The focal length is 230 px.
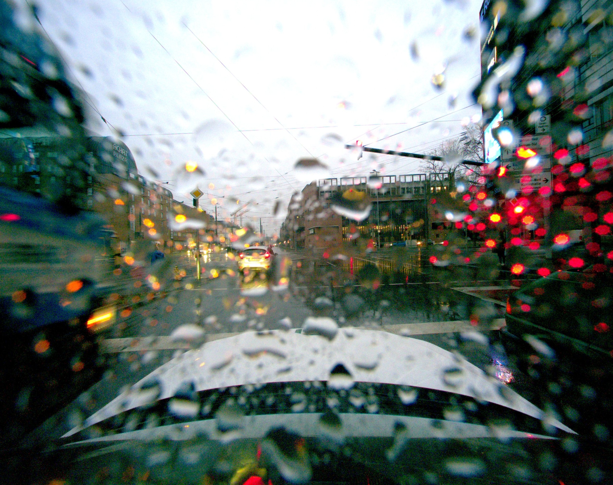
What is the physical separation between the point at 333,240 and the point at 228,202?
5679 centimetres

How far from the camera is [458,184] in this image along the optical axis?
13352 mm

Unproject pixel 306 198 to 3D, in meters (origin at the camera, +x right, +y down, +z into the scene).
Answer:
(-1.45, -14.52, 78.76)

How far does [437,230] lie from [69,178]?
72845mm

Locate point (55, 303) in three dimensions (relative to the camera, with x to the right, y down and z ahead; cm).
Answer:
(-176, 42, 158)

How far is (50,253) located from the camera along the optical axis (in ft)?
5.15

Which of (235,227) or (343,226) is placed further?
(343,226)

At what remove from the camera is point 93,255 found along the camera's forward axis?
1779mm

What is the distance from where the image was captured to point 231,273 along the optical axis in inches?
476

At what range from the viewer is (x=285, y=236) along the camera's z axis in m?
79.3

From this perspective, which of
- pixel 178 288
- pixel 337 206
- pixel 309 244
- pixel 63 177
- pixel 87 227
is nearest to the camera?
pixel 63 177

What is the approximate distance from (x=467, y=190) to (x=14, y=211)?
16.3m

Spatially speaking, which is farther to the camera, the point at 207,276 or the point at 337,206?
the point at 337,206

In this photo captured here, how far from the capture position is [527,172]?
11872 mm

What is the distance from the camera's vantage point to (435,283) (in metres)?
8.34

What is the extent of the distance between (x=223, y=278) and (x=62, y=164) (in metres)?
9.91

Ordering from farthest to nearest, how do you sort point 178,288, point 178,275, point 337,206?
point 337,206
point 178,275
point 178,288

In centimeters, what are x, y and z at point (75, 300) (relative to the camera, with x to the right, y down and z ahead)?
(-170, 42, 165)

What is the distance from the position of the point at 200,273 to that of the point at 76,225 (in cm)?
1299

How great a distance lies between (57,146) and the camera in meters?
1.42

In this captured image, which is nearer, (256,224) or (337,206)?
(256,224)

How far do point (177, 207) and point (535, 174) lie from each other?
696 inches

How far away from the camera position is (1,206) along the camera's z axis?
1.32 m
